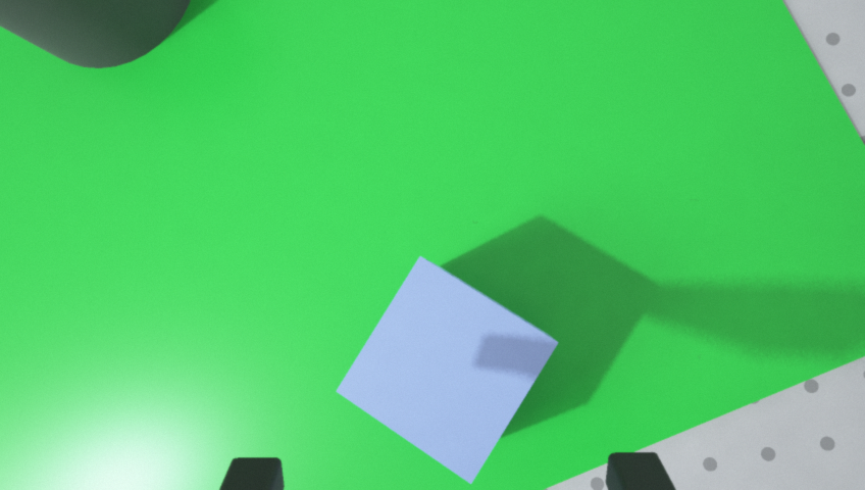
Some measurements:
Q1. For alignment with the spot at <644, 272>, how should the TCP move sideways and vertically in the tool frame? Use centimeters.
A1. Approximately 7.8 cm to the right and 0.2 cm up.

Q2. In its own camera frame, must the tool tip rise or drop to point straight at the spot at <11, 163>?
A2. Move up in the image.

Q3. Is the block within a radius of 10 cm around the gripper fingertips? Answer yes or no.
A3. Yes

Q4. How much reach is still needed along the approach axis to get level with the spot at <644, 272>? Use centimeters.
A4. About 10.5 cm.

Q5. Tell me whether the jaws would still fall short of the spot at <11, 163> once pushed 8 cm along their axis. Answer yes or no.
A5. Yes

Q6. How far am I from the spot at <580, 435>, measured at the fingertips? Use centimeters.
A6. Distance is 11.1 cm.

Q7. Relative to the gripper, how far over to the left or right is the spot at <11, 163>? Use centimeters.
A7. 18.6 cm to the left, more or less.

